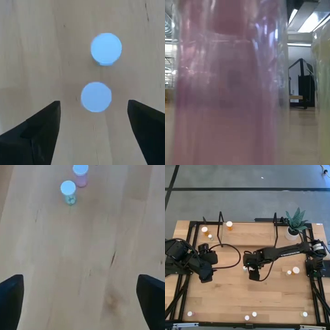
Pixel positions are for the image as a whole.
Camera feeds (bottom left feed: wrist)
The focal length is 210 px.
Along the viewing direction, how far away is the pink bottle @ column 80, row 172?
375 mm.

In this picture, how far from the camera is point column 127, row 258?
413 mm.

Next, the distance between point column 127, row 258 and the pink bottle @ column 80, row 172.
181 mm.

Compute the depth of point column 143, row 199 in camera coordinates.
428 mm.

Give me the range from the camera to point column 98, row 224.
423 mm.

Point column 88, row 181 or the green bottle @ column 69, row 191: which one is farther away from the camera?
Point column 88, row 181.

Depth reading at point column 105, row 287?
406 mm.

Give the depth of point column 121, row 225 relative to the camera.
422 mm.

